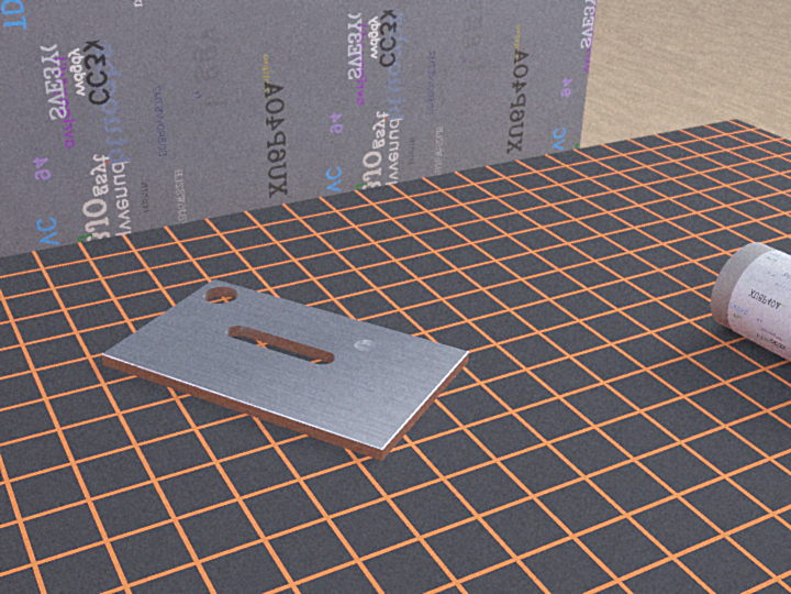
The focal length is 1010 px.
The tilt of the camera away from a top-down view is 61 degrees.
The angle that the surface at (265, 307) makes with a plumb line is 90 degrees.
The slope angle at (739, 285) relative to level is 62 degrees.
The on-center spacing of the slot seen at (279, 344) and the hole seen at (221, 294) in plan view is 8.1 cm.
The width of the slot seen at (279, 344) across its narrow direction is 1.6 cm.
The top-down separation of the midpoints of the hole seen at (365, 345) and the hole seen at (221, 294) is 12.2 cm.
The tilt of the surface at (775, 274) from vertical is 60 degrees.
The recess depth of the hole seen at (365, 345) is 0.3 cm.
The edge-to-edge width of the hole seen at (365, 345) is 1.4 cm.
